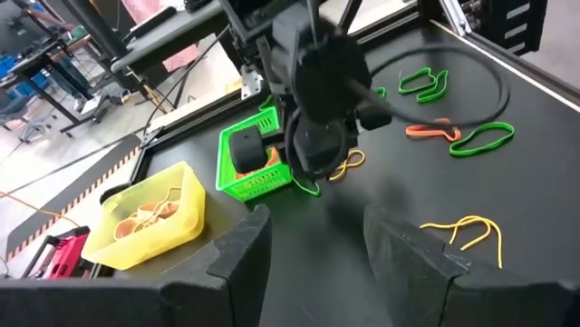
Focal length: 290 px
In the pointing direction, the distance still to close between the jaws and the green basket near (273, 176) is 30.7 cm.
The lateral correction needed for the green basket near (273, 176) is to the left.
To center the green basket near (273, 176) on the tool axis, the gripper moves 4.0 cm to the left and 10.8 cm down.
